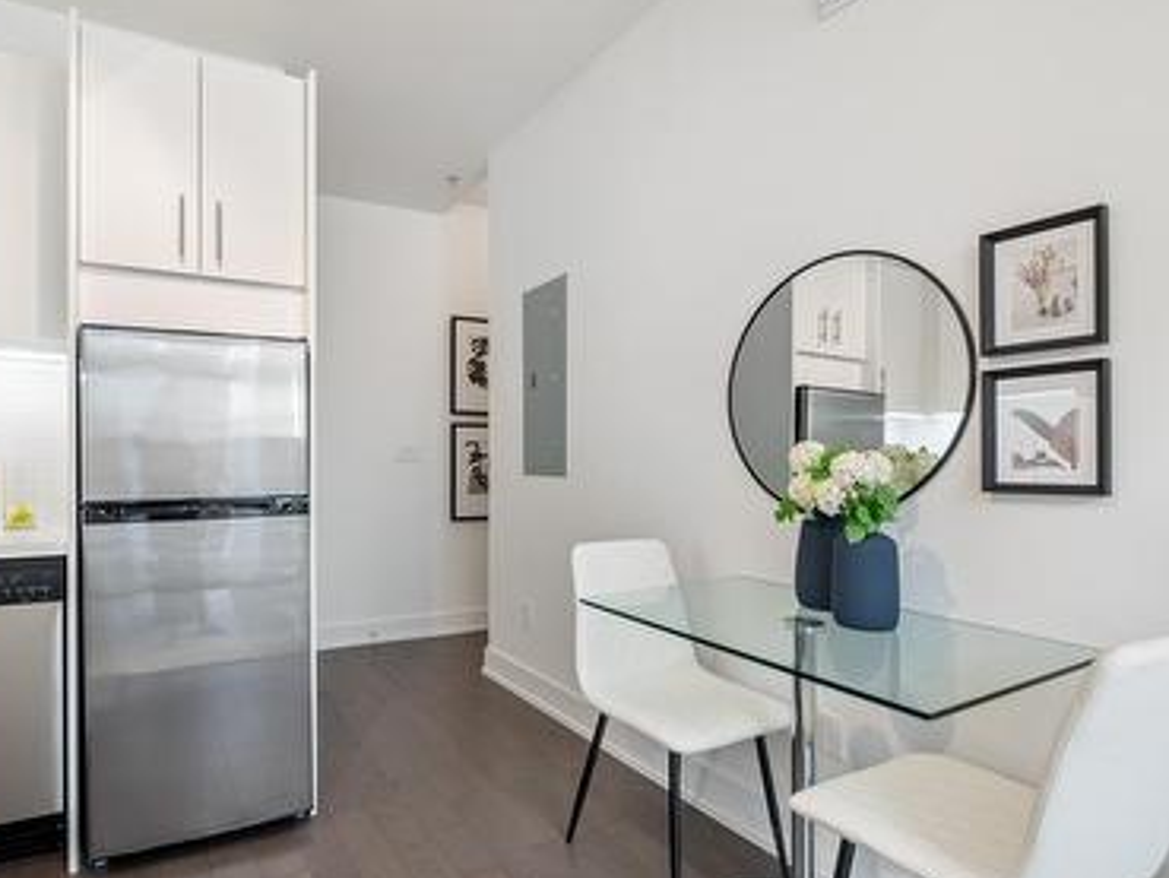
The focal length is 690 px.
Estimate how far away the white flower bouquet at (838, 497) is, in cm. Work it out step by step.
Endpoints: (789, 473), (900, 501)
Actual size ≈ 25.6 cm
Size in pixels = √((900 − 789)² + (501 − 473)²) = 114 px
Depth = focal length × actual size / size in pixels = 690 × 25.6 / 114 = 154.9 cm
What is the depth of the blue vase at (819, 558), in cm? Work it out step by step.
Endpoints: (820, 516), (811, 610)
Actual size ≈ 23.5 cm
Size in pixels = √((820 − 811)² + (610 − 516)²) = 94 px
Depth = focal length × actual size / size in pixels = 690 × 23.5 / 94 = 172.5 cm
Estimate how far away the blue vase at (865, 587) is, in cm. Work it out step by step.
Endpoints: (867, 535), (867, 631)
Actual size ≈ 21.9 cm
Size in pixels = 631 − 535 = 96 px
Depth = focal length × actual size / size in pixels = 690 × 21.9 / 96 = 157.4 cm
